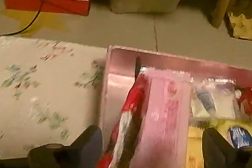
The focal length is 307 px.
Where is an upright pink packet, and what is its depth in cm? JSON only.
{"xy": [166, 132], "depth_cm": 22.0}
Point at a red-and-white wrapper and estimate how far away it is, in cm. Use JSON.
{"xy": [132, 102], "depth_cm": 24.5}
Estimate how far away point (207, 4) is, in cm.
96.8
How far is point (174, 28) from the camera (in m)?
0.87
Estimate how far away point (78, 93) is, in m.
0.30
